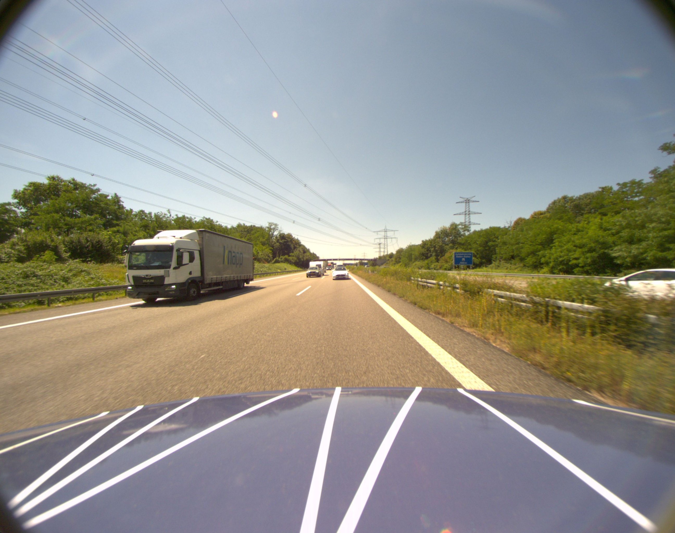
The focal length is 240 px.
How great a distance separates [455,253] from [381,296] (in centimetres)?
4294

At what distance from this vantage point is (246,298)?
42.4ft

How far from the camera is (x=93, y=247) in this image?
22385 mm

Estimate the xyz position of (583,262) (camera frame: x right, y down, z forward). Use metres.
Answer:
(29.36, -0.73, 28.38)

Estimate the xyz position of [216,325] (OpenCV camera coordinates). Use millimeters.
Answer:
(-3659, 1670, 7055)

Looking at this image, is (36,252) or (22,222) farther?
(22,222)

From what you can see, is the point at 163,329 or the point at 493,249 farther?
the point at 493,249

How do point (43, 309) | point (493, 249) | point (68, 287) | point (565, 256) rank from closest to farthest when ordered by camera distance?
point (43, 309)
point (68, 287)
point (565, 256)
point (493, 249)

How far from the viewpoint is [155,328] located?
6.90m

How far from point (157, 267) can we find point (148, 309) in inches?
75.5

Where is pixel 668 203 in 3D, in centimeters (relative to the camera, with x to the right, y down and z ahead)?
(3222, -645, 2317)

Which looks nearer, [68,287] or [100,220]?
[68,287]

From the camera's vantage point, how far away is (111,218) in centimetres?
4281

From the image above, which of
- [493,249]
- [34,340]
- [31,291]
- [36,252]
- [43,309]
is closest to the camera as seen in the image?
[34,340]

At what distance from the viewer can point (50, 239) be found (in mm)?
19352

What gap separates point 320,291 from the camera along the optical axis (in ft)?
52.0

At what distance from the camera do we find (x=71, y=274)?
15.2 m

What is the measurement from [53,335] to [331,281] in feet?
66.2

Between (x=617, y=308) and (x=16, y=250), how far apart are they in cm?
3248

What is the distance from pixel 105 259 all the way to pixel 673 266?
171 feet

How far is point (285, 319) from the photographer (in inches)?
296

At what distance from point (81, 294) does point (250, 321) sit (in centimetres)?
1170

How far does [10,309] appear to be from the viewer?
11.0m
